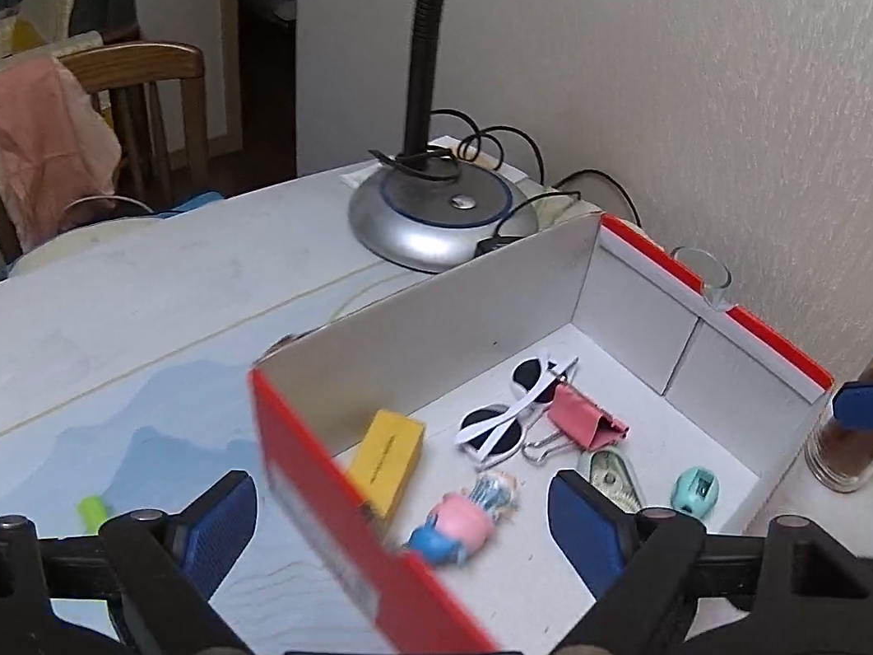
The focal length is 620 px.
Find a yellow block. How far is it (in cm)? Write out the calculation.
Location: (384, 463)
Opposite edges: (356, 452), (410, 475)
Apparent size = sqrt((410 - 356)^2 + (475 - 452)^2) = 59 px
Actual size: about 3.4 cm
Distance from the camera = focal length * actual size / apparent size = 620 * 3.4 / 59 = 35.7 cm
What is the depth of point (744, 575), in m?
0.083
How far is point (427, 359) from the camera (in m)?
0.395
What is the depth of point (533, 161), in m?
0.756
